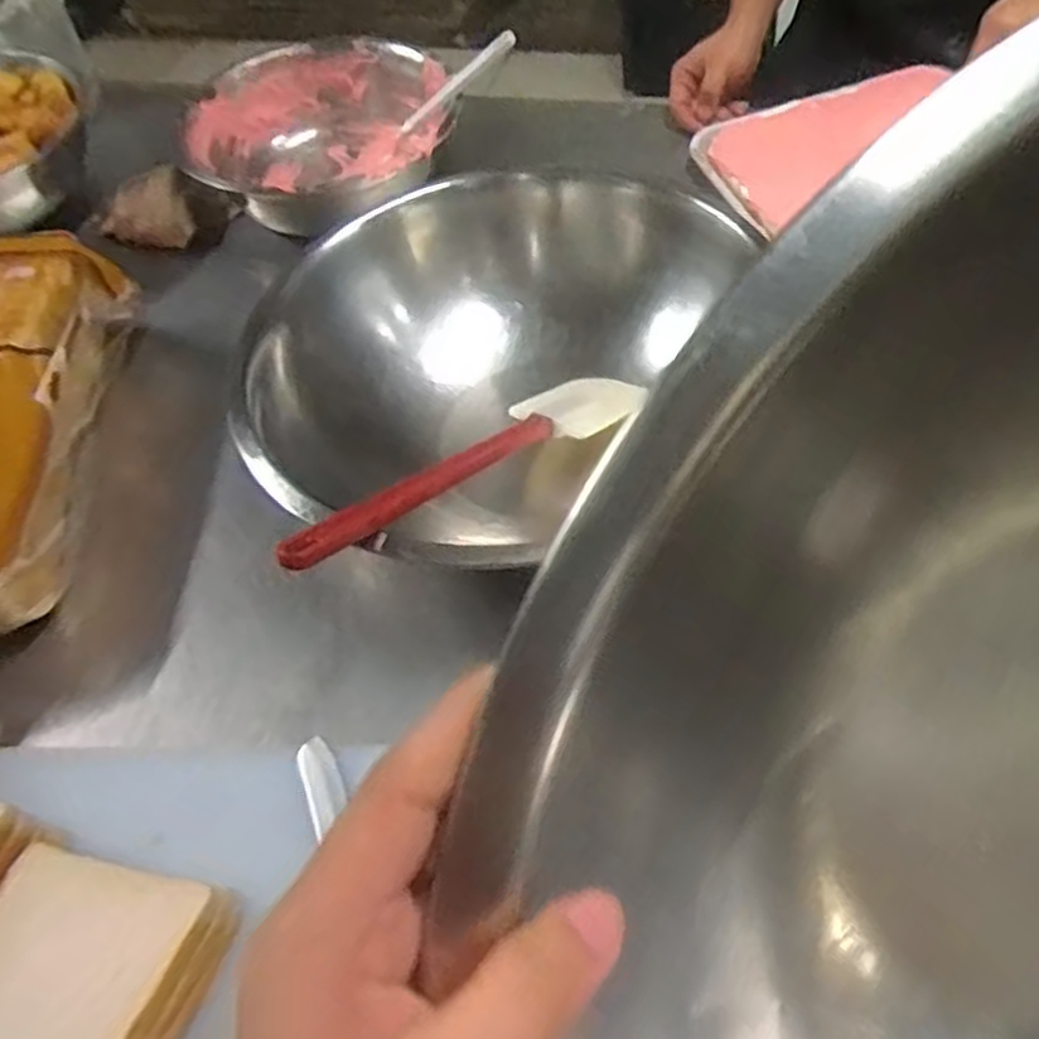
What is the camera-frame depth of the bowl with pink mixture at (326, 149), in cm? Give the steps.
Edges: (180, 135), (450, 135)
True size parallel to the image plane ≈ 29.2 cm
Size in the image = 450 - 180 = 270 px
Focal length ≈ 850 px
Distance from the camera = focal length · true size / size in the image = 850 · 29.2 / 270 = 91.9 cm
